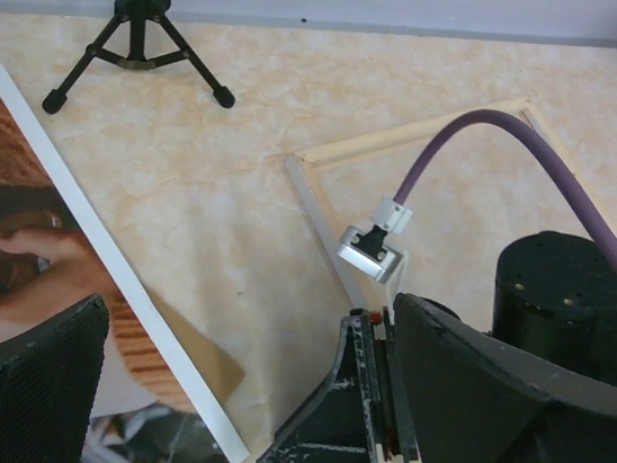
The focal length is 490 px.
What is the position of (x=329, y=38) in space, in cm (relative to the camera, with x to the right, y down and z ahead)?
(2.2, -22.3, 57.6)

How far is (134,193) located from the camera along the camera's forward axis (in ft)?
1.35

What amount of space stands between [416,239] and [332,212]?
9.1 cm

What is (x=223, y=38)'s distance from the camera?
20.54 inches

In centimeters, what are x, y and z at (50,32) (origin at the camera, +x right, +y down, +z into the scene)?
(-25.2, -19.5, 45.0)

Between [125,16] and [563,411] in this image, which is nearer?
[563,411]

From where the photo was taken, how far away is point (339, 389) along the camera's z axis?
293mm

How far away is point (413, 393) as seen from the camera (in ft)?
0.43

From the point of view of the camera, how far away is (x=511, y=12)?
682 mm

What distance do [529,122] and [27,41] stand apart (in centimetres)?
56.5

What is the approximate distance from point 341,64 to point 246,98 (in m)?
0.13

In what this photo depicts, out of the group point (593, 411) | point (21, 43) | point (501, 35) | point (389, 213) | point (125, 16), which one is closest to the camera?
point (593, 411)

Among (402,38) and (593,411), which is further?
(402,38)

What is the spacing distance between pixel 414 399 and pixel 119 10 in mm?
398

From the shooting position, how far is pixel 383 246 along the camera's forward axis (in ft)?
1.06

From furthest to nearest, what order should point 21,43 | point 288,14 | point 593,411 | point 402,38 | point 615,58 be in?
point 615,58
point 402,38
point 288,14
point 21,43
point 593,411

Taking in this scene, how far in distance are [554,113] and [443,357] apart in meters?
0.64

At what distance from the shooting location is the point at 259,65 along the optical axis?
20.56 inches

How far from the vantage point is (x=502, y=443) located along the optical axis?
0.09 meters

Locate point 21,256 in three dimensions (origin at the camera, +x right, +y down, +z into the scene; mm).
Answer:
(-223, 19, 355)

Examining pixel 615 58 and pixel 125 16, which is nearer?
pixel 125 16

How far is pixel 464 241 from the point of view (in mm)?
519

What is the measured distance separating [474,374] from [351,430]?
0.703 ft
